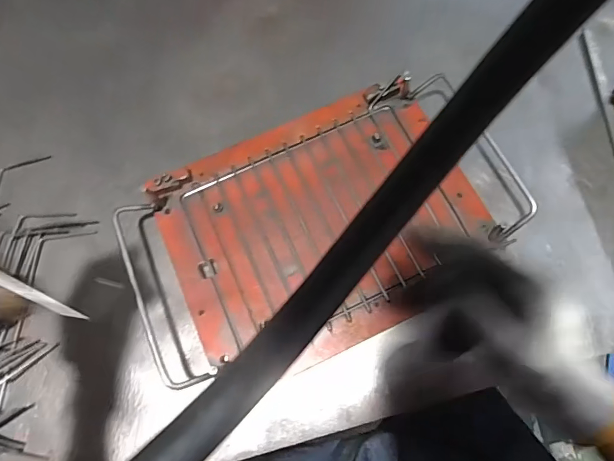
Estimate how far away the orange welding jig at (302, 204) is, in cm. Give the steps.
Edge pixels: (143, 323), (511, 167)
Physical span ~ 39.5 cm
Span in the image = sqrt((511 - 143)**2 + (323 - 167)**2) = 400 px
Focal length ~ 430 px
Depth = focal length * physical span / span in the image = 430 * 39.5 / 400 = 42.5 cm
